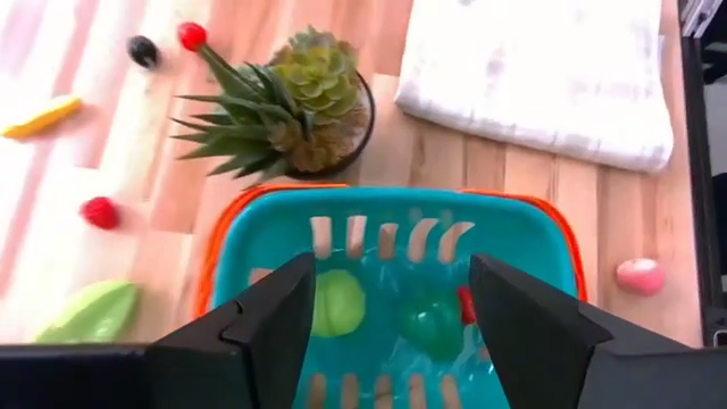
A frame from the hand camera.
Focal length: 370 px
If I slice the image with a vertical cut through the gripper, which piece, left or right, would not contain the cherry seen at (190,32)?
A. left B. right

B. right

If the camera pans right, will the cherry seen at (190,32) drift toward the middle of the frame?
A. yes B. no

B. no

